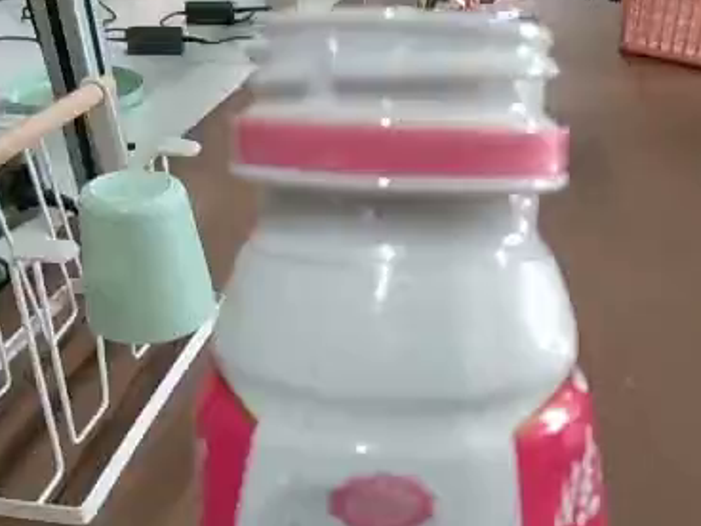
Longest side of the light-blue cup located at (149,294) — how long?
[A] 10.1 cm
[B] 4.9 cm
A
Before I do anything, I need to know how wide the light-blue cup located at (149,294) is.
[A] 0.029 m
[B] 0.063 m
B
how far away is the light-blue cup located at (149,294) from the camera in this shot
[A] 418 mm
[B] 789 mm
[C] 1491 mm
A
